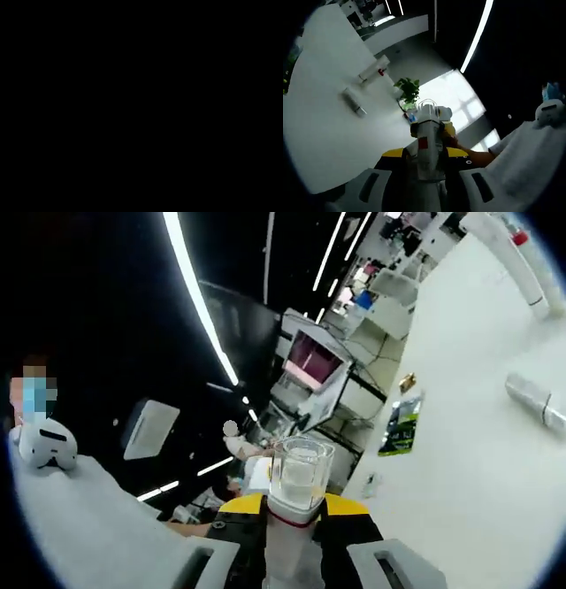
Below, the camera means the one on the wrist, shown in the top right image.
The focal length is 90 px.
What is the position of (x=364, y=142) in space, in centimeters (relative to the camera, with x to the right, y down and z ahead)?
(-18.9, 11.2, 22.4)

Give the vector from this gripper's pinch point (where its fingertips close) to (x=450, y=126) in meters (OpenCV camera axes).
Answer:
(0.037, -0.021, 0.005)

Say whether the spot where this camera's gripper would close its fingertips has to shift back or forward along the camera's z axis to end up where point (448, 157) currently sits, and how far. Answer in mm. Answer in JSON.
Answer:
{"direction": "back", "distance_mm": 44}

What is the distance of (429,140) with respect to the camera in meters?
0.101

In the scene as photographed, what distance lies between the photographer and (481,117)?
2542mm

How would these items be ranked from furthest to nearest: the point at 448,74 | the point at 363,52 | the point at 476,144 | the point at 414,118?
the point at 448,74 → the point at 476,144 → the point at 414,118 → the point at 363,52

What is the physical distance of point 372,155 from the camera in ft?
0.749

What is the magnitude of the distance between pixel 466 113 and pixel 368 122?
2661 millimetres

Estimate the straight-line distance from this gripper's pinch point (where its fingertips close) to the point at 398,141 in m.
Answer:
0.425

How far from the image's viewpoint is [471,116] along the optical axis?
8.389 ft

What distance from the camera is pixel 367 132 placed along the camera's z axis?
27.4 cm

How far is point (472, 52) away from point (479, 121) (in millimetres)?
1983

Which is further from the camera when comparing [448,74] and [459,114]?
[448,74]

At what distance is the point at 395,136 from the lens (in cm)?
49.7

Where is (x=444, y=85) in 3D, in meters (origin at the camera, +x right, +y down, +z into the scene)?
(0.571, -0.624, 2.762)

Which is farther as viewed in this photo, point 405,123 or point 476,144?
point 476,144

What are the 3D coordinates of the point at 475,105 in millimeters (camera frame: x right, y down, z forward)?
(1527, -22, 2625)

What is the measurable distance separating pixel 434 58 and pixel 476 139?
300.7 centimetres

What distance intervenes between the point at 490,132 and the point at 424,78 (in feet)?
8.946

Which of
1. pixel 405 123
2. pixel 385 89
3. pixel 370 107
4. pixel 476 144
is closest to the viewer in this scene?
pixel 370 107

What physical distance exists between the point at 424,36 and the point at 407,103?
3.416m

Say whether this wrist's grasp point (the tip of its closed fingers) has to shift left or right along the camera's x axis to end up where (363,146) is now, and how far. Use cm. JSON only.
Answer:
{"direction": "left", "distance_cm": 18.1}

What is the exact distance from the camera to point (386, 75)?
1327mm

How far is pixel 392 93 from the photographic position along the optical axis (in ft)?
3.660

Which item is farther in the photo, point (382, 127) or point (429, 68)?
point (429, 68)

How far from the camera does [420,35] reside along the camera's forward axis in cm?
319.5

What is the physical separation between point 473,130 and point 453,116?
771mm
